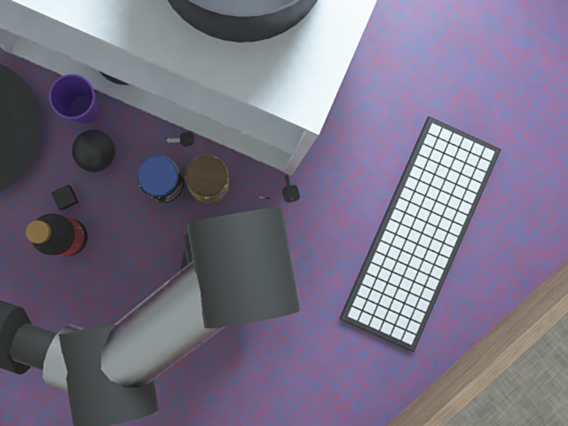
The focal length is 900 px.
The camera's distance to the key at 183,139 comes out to 1.44 m.
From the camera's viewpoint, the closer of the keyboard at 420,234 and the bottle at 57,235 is the bottle.
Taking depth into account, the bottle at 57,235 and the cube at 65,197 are 0.16 m apart.
